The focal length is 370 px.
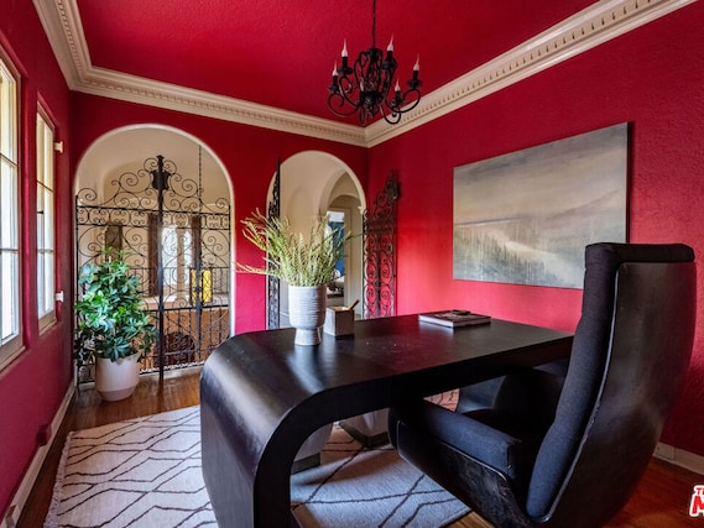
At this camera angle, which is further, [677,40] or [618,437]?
[677,40]

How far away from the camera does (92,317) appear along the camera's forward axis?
290 centimetres

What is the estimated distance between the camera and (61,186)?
9.13ft

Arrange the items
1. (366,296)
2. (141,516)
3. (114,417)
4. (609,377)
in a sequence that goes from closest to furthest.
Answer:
(609,377), (141,516), (114,417), (366,296)

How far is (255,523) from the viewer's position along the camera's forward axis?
97cm

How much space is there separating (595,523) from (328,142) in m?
4.15

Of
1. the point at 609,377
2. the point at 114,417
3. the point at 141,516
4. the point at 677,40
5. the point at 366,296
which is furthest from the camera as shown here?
the point at 366,296

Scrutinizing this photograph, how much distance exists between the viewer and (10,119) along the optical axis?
183 centimetres

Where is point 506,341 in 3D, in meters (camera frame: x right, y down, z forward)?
(0.69, 0.35, 1.63)

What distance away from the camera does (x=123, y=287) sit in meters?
3.02

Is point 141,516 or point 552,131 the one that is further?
point 552,131

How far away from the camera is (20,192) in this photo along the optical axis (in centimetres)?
188

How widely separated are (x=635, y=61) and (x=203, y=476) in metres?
3.38

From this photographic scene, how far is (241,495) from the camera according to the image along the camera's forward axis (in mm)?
1058

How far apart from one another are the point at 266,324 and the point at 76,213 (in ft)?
6.62

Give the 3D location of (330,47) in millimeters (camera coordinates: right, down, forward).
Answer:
(-160, -1649, 2784)

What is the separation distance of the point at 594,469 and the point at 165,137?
566 centimetres

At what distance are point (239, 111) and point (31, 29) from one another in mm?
1930

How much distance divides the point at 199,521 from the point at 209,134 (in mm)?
3316

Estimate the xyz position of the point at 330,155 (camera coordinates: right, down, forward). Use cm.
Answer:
(-26, -133, 445)

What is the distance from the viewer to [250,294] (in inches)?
155

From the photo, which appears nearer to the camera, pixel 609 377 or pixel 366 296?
pixel 609 377

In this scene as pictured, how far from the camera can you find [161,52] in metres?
2.84
